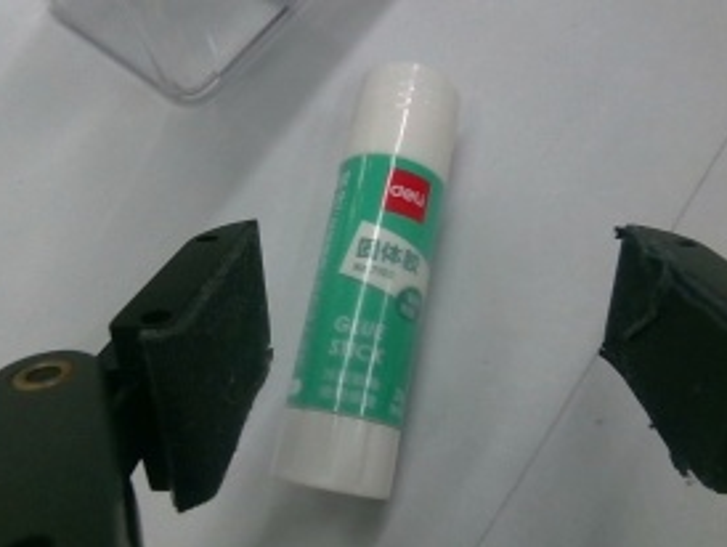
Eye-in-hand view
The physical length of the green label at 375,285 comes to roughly 5.6 centimeters.
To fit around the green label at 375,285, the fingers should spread 2.3 centimeters.
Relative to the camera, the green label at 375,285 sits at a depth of 11.8 centimeters.
